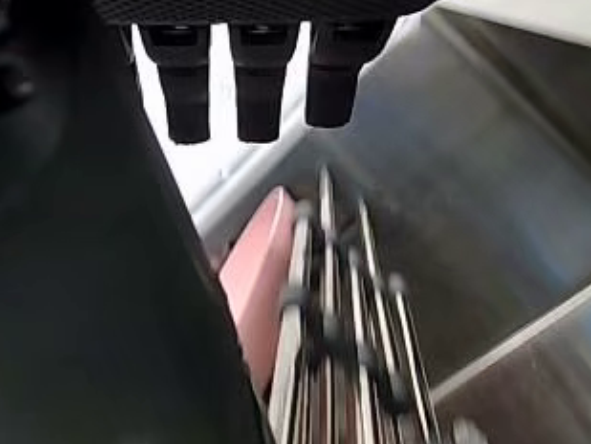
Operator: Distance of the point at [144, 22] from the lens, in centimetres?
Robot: 7.8 cm.
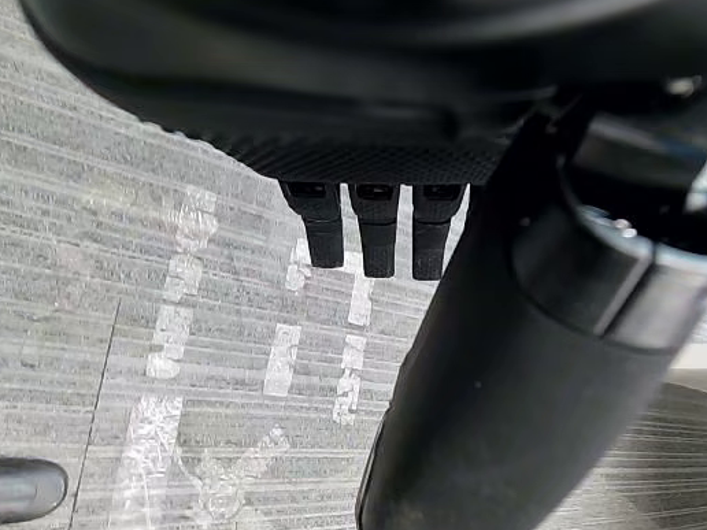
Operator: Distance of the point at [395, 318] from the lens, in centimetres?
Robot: 76.0 cm.
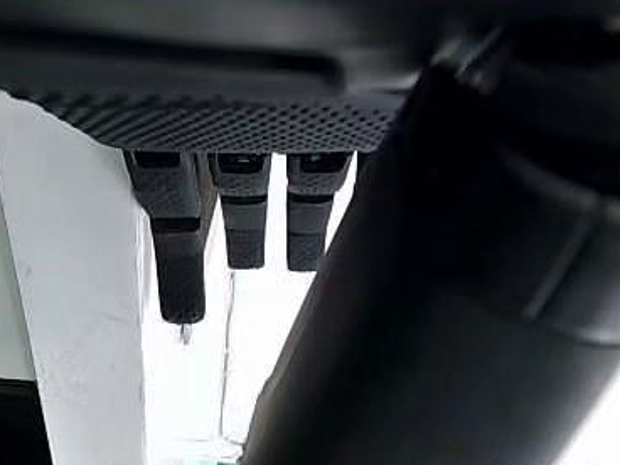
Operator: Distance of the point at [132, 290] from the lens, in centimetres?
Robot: 15.5 cm.
